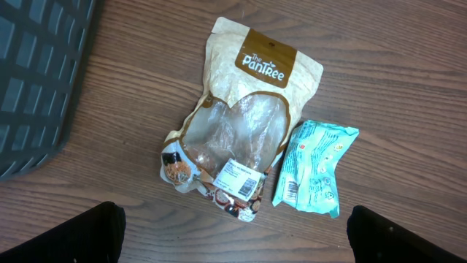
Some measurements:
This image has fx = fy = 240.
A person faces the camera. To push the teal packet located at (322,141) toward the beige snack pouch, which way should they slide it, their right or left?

right

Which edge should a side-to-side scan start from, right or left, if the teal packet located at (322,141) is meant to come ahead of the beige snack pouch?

right

